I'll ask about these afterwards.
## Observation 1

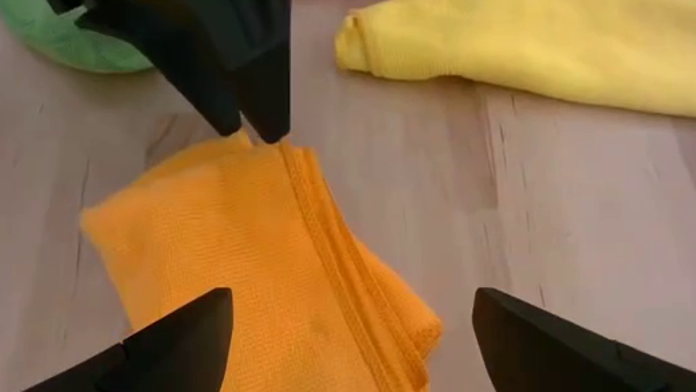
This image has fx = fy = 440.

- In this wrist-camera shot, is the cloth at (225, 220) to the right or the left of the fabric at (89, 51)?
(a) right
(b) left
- a
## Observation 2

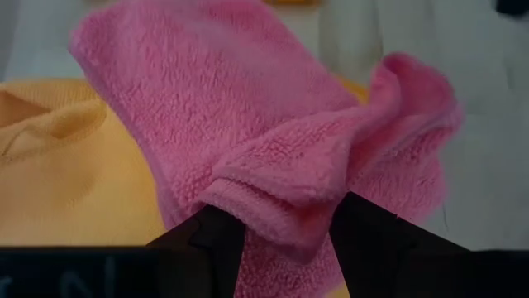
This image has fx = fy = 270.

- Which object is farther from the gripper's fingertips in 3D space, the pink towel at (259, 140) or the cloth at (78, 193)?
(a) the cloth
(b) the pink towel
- a
